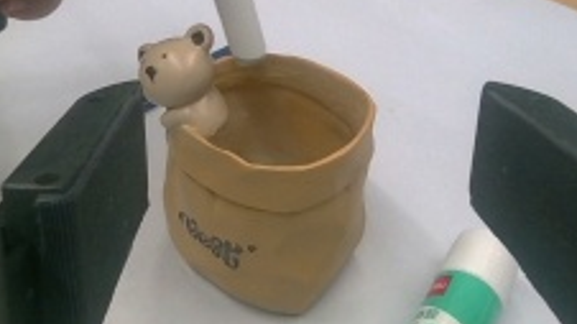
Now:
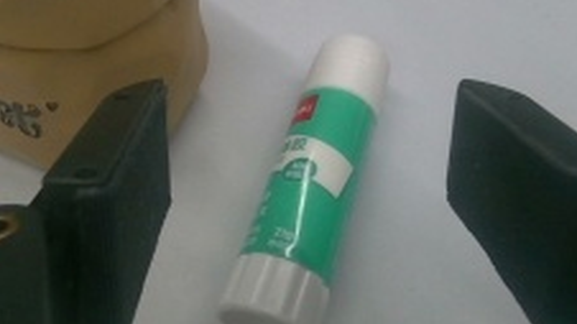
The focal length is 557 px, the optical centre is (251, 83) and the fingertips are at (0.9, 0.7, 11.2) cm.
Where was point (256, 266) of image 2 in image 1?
out of view
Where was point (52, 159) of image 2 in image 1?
[240, 290]
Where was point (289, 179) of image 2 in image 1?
out of view
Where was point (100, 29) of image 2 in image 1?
[298, 201]
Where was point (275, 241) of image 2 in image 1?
out of view
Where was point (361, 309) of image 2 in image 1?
out of view
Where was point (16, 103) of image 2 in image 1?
[227, 241]
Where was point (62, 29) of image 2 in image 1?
[274, 198]
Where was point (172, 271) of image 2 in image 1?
out of view
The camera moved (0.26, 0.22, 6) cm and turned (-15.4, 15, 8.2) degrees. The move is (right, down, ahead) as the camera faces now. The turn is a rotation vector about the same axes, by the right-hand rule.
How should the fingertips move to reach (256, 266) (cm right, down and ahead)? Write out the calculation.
Match in image 1: out of view, so can't triangulate
Estimated depth ≈ 13.1 cm
Right of the camera = (x − centre x) × depth / focal length = (256 − 251) × 13.1 / 557 = 0.1 cm
Down from the camera = (y − centre y) × depth / focal length = (266 − 83) × 13.1 / 557 = 4.3 cm
From the fingertips = (right, down, depth) − fingertips = (0.1, 4.3, 13.1) − (0.9, 0.7, 11.2) = (-0.8, 3.6, 1.9) cm
Between the fingers? no
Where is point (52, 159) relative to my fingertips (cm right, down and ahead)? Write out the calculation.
Match in image 1: (240, 290)
Lens distortion: small
With the camera's turn undone = (240, 290) rotated by (15.4, -15, -8.2) degrees = (114, 145)
Parallax in x = 114 − 52 = 62 px
Pixels from centre = 114 − 251 = -137 px
Depth = (focal length × move right − pixels from centre × move ahead) / parallax = (557 × 0.26 − (-137) × 6) / 62 = (144.82 − (-822)) / 62 = 966.82 / 62 = 15.6 cm
Right of the camera = (x − centre x) × depth / focal length = (52 − 251) × 15.6 / 557 = -5.6 cm
Down from the camera = (y − centre y) × depth / focal length = (159 − 83) × 15.6 / 557 = 2.1 cm
From the fingertips = (right, down, depth) − fingertips = (-5.6, 2.1, 15.6) − (0.9, 0.7, 11.2) = (-6.5, 1.4, 4.4) cm
Between the fingers? no
